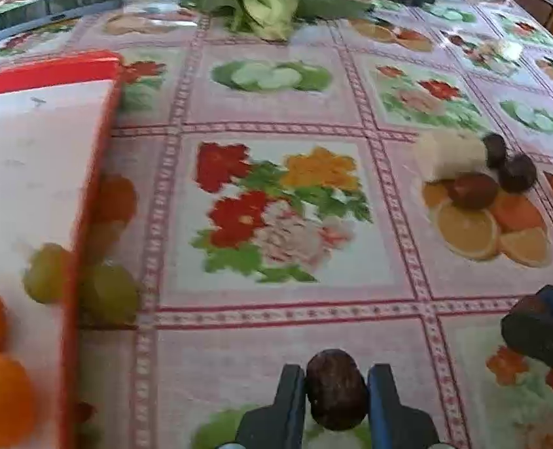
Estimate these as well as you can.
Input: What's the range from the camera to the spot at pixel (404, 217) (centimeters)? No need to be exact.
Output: about 20 cm
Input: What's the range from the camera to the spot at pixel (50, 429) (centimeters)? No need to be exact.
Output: about 12 cm
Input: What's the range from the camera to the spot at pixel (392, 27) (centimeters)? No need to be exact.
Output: about 38 cm
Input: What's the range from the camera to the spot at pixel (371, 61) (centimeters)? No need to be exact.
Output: about 31 cm
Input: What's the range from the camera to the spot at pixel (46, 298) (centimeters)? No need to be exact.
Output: about 14 cm
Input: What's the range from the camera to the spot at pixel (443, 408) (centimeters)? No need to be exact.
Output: about 14 cm
